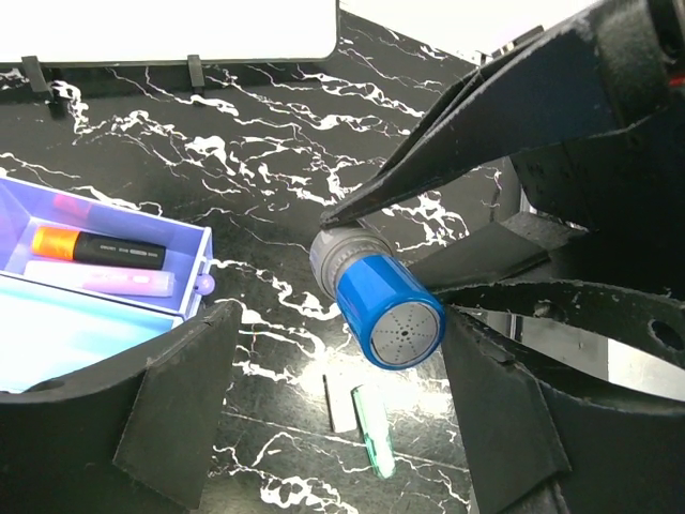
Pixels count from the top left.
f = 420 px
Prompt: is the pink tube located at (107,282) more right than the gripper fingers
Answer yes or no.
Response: no

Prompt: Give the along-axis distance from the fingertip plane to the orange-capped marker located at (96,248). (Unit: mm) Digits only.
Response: 161

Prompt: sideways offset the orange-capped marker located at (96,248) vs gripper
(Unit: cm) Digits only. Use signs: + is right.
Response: -21.7

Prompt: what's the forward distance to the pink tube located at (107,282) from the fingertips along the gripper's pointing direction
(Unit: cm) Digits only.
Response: 13.5

